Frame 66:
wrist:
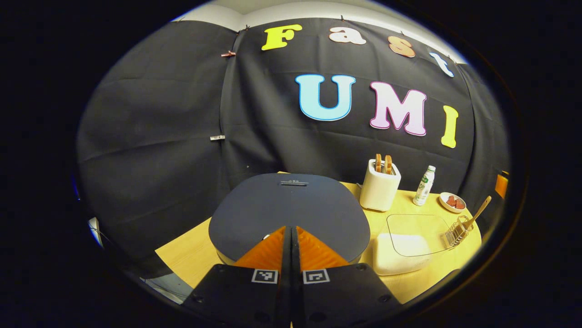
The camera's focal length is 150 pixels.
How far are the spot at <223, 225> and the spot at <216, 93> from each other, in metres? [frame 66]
0.950

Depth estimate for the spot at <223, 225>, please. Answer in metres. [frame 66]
0.155

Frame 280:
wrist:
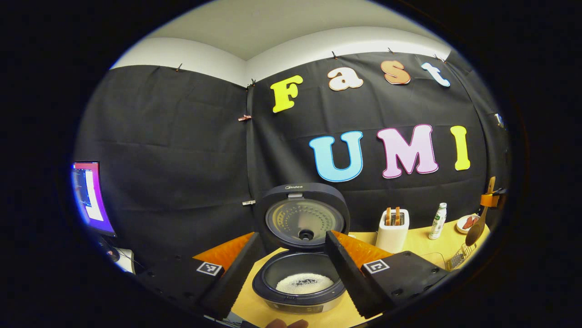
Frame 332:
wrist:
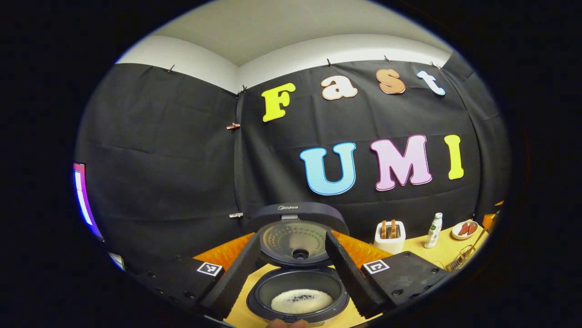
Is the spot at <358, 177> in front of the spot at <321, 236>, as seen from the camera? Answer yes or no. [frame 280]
no

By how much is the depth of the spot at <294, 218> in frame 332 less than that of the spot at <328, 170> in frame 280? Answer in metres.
0.577

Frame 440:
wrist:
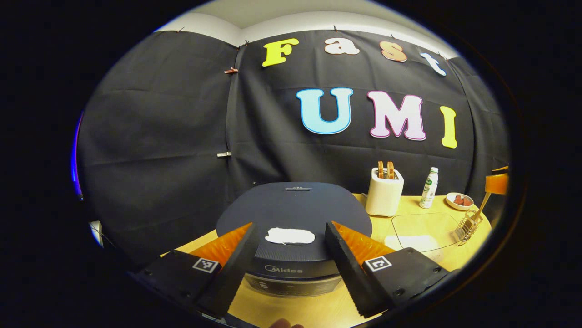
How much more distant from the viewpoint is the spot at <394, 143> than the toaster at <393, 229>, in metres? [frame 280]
0.259

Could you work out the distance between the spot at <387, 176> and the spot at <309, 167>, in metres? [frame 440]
0.447

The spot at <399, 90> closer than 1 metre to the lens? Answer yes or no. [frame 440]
yes

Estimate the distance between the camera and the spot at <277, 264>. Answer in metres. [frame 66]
0.076

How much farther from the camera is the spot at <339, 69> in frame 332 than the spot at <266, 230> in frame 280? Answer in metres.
0.437

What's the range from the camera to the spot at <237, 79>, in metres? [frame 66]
0.776

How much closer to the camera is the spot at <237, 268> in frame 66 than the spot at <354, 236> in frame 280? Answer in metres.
0.627

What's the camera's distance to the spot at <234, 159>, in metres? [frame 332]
1.046

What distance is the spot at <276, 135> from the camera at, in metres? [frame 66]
0.798

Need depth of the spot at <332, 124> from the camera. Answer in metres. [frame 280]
0.831

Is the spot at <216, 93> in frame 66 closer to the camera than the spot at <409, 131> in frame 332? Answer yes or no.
no

